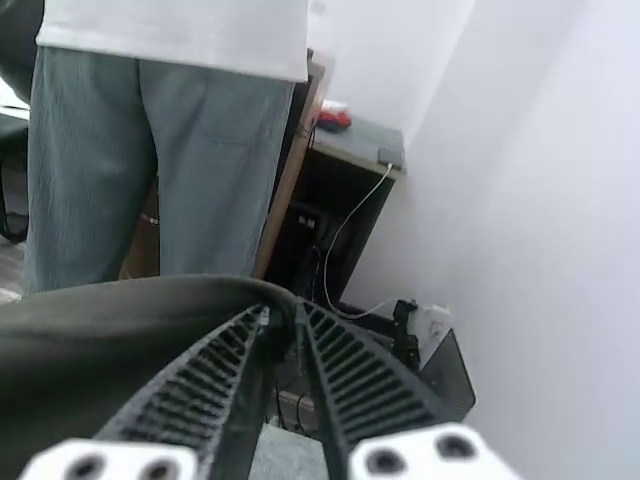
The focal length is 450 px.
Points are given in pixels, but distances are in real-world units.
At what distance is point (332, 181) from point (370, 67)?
499mm

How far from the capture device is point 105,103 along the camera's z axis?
664 millimetres

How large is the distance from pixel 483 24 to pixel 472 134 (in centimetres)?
36.2

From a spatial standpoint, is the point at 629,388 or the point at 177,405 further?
the point at 629,388

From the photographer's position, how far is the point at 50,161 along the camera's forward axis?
0.700 meters

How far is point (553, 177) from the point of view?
4.059 ft

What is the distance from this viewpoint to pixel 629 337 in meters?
0.812

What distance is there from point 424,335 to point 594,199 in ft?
2.441

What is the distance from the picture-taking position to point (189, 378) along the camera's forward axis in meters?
0.094

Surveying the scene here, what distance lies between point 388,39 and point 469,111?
406 mm

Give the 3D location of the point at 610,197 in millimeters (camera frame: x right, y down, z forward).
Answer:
(658, -83, 1011)

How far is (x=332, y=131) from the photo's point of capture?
1.606 meters

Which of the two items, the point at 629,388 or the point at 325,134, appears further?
the point at 325,134

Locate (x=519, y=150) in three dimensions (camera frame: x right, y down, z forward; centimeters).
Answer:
(65.8, -27.0, 145.7)

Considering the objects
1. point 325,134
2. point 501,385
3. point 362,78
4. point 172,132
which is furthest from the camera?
point 362,78

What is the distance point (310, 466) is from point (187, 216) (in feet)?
1.441

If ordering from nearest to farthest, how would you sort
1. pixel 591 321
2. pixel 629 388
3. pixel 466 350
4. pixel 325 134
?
pixel 629 388 < pixel 591 321 < pixel 466 350 < pixel 325 134

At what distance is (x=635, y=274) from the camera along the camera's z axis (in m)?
0.862

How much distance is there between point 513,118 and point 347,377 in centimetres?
164.8

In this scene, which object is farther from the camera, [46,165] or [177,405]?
[46,165]

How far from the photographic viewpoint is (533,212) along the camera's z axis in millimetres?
1263

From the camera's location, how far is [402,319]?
69.70 inches

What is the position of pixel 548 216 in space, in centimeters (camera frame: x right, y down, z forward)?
(61.3, -4.8, 119.1)
